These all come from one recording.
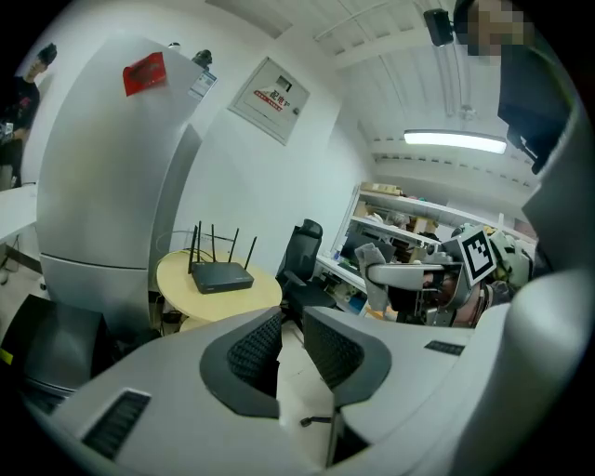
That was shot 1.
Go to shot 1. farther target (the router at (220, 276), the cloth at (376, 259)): The router.
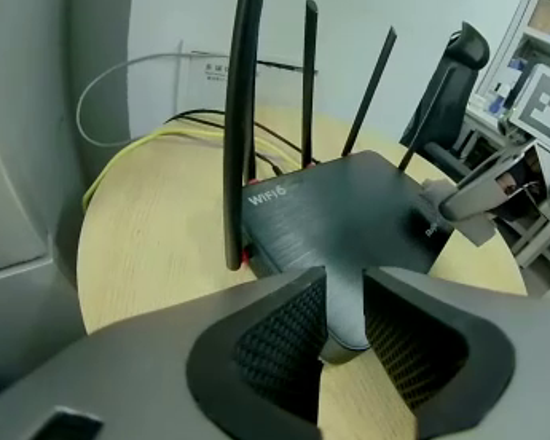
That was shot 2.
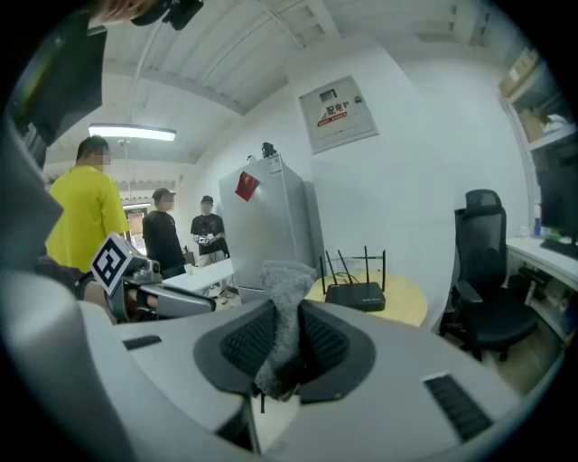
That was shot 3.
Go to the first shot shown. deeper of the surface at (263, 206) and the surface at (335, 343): The surface at (263, 206).
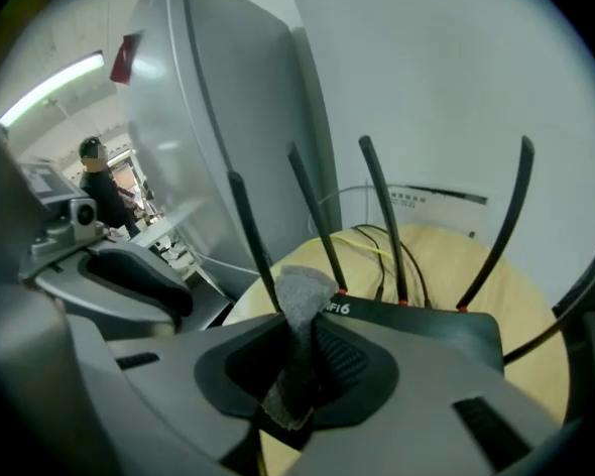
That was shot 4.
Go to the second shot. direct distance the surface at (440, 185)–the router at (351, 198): 0.110 m.
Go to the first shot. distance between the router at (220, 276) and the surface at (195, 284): 0.107 m.
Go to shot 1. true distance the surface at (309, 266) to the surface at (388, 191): 1.570 m.
